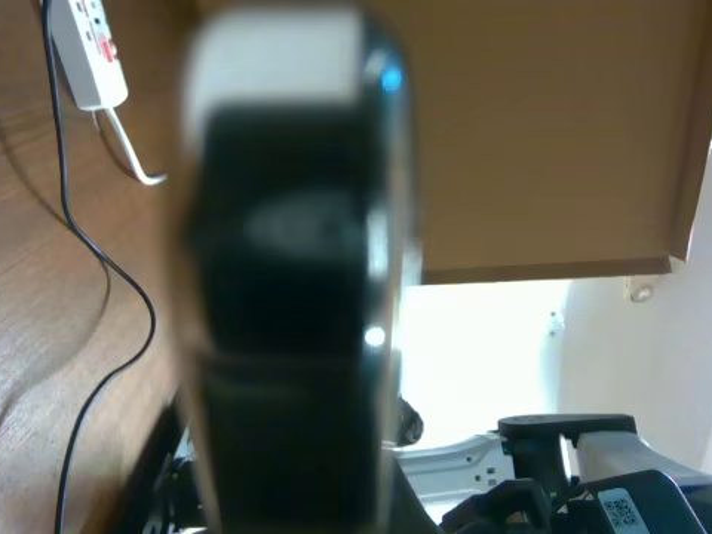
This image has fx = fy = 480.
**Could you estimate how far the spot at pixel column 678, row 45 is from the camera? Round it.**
~73 cm

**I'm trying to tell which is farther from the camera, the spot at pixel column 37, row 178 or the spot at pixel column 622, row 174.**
The spot at pixel column 622, row 174

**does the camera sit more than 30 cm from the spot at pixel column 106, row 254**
Yes

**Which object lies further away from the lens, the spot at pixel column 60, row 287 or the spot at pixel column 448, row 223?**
The spot at pixel column 448, row 223

